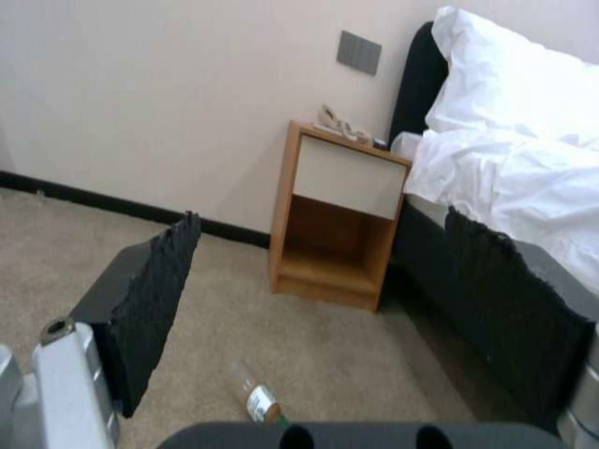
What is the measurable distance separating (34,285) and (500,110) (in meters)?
1.505

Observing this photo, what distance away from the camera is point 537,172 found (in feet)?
2.055

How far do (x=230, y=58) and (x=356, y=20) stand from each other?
1.680 feet

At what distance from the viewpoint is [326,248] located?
1.355 m

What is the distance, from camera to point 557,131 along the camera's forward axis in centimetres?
107.5

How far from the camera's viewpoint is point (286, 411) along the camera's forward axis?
27.42 inches

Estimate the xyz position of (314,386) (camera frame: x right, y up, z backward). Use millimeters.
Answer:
(37, -312, -783)

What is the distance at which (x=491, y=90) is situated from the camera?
1.093 metres

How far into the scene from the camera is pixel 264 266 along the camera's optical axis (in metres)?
1.224

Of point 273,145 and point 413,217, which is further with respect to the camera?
point 273,145

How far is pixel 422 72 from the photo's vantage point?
1204mm

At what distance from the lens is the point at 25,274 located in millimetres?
816

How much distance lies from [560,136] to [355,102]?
737mm

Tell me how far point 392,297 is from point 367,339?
33.4 cm

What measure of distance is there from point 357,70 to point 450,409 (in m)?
0.991

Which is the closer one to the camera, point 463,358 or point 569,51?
point 463,358

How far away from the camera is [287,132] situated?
124.5cm

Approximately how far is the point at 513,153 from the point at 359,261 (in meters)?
0.712

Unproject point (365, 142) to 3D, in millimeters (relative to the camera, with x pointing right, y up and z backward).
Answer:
(235, 223, -1090)

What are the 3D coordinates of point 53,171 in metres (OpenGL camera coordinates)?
(-0.961, 0.158, -1.175)

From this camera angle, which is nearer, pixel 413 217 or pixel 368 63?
pixel 413 217
